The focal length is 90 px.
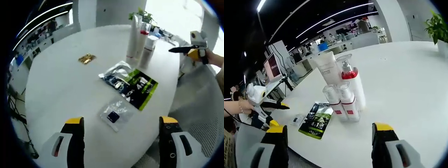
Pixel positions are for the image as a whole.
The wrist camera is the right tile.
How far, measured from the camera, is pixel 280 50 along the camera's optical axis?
10.674ft

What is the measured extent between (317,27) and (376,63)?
5.17m

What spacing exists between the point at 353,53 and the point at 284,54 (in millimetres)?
3778

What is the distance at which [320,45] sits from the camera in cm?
275.2

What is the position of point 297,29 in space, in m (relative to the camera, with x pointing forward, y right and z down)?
(3.426, -1.905, -2.888)

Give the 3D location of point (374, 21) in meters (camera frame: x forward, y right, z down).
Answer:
(3.592, 2.308, -3.675)

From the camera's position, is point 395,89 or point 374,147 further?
point 395,89

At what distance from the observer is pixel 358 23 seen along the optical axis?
3.12m

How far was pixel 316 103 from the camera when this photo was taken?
364 mm

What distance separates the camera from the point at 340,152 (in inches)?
6.00

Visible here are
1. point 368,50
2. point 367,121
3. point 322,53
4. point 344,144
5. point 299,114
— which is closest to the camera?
point 344,144

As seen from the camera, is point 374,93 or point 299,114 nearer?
point 374,93

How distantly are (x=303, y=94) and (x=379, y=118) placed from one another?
0.44 meters

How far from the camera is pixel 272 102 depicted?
0.28m

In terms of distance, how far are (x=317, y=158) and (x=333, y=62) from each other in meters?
0.25

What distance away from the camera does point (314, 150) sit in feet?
0.57

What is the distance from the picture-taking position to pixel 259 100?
0.657ft
